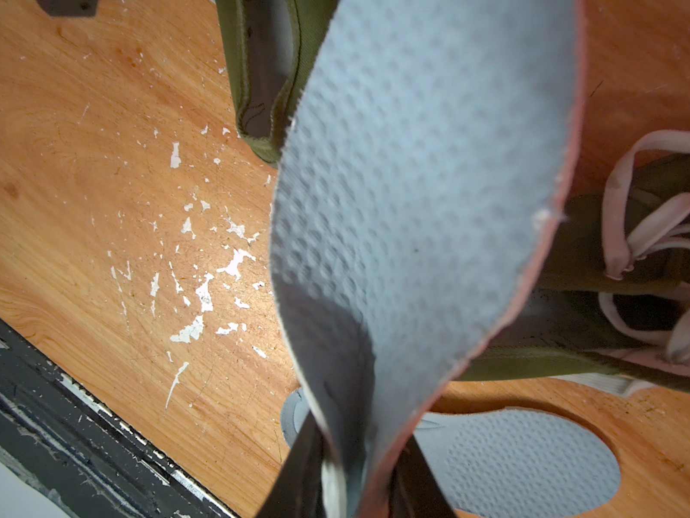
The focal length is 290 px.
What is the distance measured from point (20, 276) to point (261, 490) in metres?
0.300

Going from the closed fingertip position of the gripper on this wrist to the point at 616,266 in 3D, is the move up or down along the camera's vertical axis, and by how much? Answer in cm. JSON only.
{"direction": "up", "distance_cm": 4.6}

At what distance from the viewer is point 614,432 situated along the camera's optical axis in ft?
0.665

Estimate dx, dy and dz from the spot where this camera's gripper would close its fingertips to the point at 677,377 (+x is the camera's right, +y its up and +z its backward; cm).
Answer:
(12.4, 0.6, -1.2)

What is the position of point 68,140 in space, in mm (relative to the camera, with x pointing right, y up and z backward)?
(-245, 98, -264)

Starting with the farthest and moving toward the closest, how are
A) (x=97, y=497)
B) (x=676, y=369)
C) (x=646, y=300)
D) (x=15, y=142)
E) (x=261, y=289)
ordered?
(x=97, y=497) > (x=15, y=142) > (x=261, y=289) > (x=646, y=300) > (x=676, y=369)

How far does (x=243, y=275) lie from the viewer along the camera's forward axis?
24.5cm

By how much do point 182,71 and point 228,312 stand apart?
18.6 cm

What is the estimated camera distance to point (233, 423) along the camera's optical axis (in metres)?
0.264

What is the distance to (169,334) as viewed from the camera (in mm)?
266

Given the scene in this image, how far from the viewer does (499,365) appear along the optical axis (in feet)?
0.528

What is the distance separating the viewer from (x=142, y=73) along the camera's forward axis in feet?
0.793

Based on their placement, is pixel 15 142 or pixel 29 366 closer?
pixel 15 142

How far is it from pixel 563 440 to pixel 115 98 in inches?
17.08

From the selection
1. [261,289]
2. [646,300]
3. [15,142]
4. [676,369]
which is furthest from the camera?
[15,142]

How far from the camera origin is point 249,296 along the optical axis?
24.6 centimetres

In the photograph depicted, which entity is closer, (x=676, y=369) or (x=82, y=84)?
(x=676, y=369)

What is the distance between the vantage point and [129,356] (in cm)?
27.7

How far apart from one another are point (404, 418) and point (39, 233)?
14.71 inches

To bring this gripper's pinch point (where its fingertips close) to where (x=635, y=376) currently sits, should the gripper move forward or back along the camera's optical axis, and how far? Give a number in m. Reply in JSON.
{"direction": "forward", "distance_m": 0.019}

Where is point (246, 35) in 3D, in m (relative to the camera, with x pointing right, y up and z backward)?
(-0.055, 0.117, -0.163)

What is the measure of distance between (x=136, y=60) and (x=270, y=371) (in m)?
0.265

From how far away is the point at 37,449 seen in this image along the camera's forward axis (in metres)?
0.312

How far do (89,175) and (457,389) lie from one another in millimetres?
355

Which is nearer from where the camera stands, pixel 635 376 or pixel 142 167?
pixel 635 376

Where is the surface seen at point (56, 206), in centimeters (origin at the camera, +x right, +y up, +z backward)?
(-26.5, 4.5, -27.5)

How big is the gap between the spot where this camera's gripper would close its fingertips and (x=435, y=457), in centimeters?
17.4
